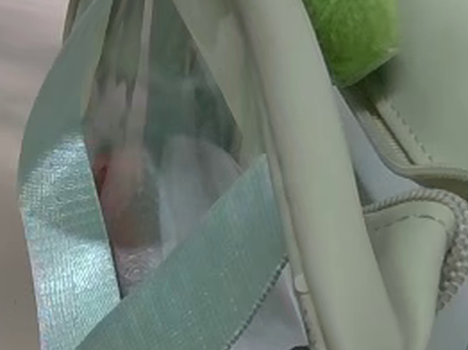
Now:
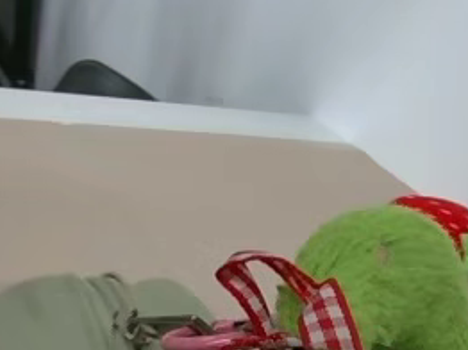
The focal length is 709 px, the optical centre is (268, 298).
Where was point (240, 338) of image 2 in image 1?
on the gripper
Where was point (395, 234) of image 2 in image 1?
moved
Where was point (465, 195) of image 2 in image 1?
out of view
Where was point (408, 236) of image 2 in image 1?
moved
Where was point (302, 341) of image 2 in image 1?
on the gripper
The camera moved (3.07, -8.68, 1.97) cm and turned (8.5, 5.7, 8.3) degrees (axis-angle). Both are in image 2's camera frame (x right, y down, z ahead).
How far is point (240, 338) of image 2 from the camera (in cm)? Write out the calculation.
In image 1: it moves with the camera, so can't triangulate
Depth by eye ≈ 10.8 cm
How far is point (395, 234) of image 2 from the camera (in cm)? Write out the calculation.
In image 1: it moved, so can't triangulate
Depth by eye ≈ 9.9 cm
